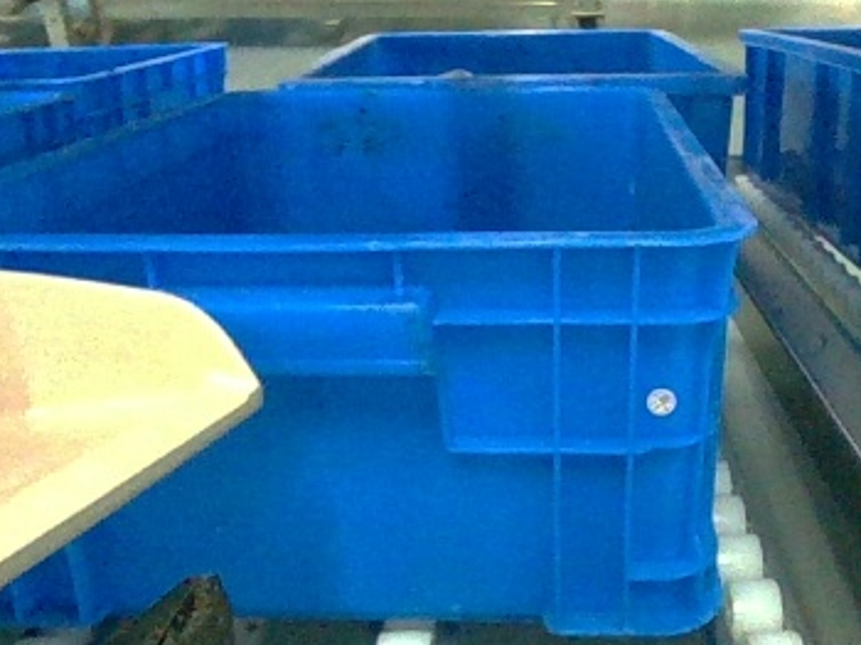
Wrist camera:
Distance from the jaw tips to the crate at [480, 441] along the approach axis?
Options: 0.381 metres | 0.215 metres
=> 0.215 metres
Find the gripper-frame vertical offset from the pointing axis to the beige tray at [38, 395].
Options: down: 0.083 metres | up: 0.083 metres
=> down: 0.083 metres
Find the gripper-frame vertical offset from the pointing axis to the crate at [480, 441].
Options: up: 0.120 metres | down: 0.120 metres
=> down: 0.120 metres
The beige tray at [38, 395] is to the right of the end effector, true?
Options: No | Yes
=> No
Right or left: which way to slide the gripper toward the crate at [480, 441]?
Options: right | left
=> left
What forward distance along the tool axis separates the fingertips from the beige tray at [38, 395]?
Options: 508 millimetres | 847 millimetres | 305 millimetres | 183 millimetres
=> 183 millimetres
